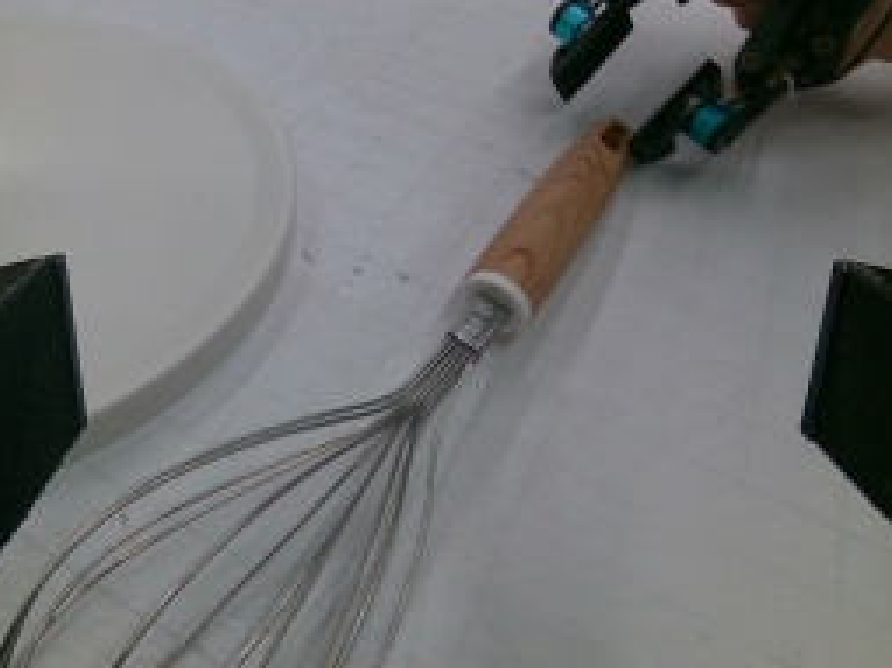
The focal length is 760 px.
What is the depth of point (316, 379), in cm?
20.0
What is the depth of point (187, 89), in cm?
27.8
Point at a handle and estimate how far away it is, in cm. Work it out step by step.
Location: (533, 246)
Endpoints: (527, 199), (583, 240)
Size in pixels = √((583 - 527)² + (240 - 199)²) = 69 px
Real size ≈ 2.1 cm
Depth = focal length × real size / size in pixels = 760 × 2.1 / 69 = 23.1 cm
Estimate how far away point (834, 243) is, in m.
0.27
